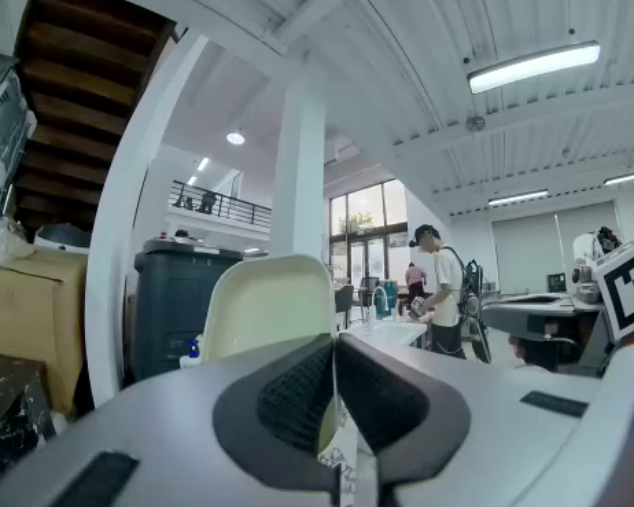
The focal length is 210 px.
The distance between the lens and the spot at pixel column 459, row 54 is 987 mm.
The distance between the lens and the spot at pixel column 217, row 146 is 5344 mm.
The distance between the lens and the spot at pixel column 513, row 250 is 3797 mm.
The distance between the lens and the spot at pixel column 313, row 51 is 1207 mm.
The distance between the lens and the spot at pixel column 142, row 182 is 1507 mm.
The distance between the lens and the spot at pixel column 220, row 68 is 2947 mm.
